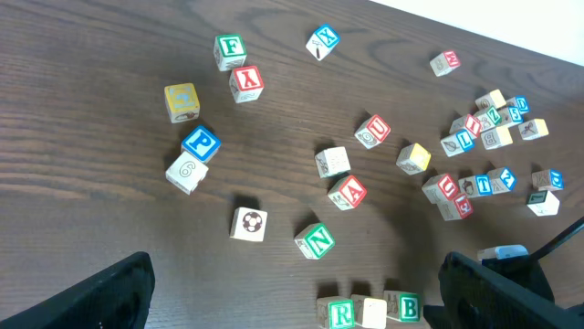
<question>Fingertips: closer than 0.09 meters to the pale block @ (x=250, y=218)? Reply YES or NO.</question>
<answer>NO</answer>
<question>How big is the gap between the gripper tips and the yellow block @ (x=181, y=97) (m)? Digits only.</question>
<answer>0.27</answer>
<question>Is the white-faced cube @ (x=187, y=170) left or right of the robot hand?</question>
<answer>left</answer>
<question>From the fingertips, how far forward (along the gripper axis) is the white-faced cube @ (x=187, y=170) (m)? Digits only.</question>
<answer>0.19</answer>
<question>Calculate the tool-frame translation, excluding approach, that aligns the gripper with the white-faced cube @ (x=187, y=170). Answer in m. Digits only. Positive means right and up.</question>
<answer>(-0.11, -0.06)</answer>
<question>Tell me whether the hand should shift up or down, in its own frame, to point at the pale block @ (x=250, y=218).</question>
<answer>down</answer>
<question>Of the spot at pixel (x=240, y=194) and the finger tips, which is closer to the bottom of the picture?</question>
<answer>the finger tips</answer>
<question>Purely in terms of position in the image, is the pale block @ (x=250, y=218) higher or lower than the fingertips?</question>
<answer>higher</answer>
